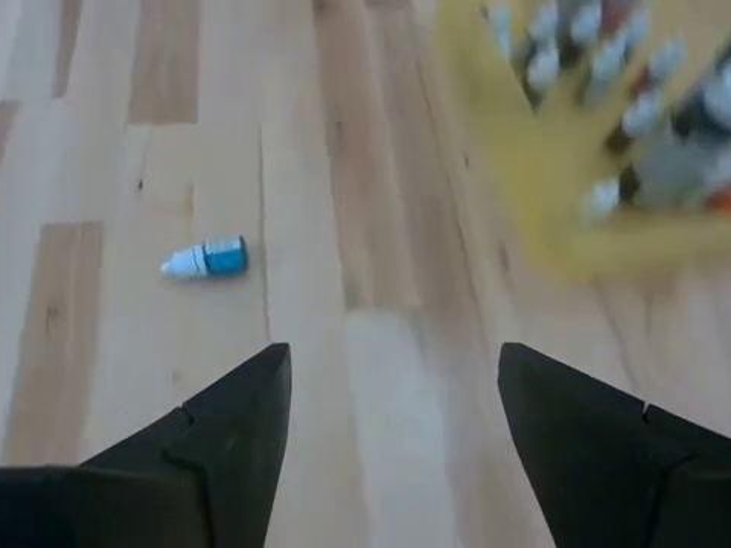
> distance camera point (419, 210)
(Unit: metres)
0.320 m
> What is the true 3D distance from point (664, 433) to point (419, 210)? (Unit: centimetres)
26.1 cm
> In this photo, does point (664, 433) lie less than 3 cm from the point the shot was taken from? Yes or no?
No
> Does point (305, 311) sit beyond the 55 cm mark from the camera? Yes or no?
No
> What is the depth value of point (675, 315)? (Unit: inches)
12.0 in
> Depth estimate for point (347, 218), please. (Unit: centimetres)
31.2 cm
